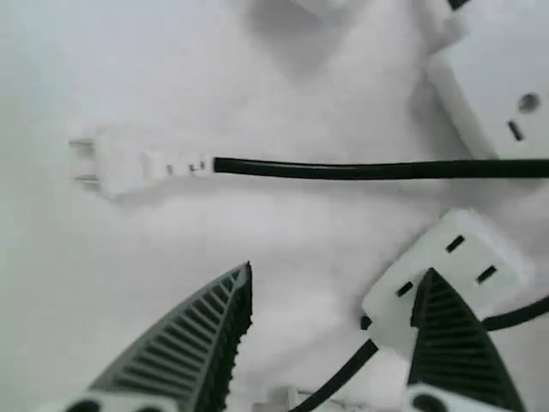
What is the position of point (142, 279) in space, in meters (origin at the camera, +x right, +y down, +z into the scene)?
(-0.042, 0.027, 0.135)

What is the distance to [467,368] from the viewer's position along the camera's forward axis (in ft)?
0.27

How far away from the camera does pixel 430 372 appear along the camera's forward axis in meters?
0.08

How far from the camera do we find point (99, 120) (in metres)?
0.12

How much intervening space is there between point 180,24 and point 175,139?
0.03 meters

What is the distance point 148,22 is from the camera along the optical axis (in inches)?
4.13

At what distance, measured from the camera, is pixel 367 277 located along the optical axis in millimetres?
133

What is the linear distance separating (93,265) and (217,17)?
9.0 cm

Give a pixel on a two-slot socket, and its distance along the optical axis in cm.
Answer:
[445,252], 12.6 cm

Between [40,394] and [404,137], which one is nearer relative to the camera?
[404,137]

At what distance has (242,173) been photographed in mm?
117

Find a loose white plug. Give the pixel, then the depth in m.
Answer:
(112, 162), 0.114 m

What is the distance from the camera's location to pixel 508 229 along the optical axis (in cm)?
12.5

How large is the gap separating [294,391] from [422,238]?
0.259ft

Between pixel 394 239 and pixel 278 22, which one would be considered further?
pixel 394 239

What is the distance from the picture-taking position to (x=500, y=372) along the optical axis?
0.08 metres

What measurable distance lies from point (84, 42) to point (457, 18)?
9.8 cm

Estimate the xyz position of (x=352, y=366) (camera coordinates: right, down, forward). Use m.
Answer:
(0.033, 0.062, 0.147)

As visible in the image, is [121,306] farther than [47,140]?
Yes
